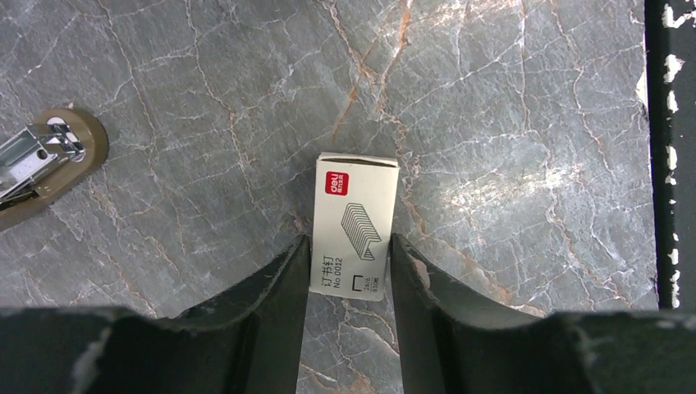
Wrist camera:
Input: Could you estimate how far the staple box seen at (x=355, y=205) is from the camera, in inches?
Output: Estimated at 5.2 inches.
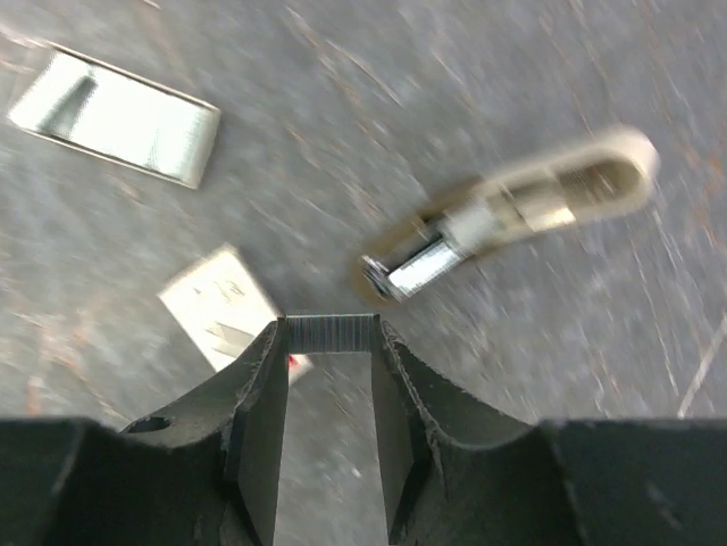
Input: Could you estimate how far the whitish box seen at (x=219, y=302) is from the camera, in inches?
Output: Estimated at 6.8 inches.
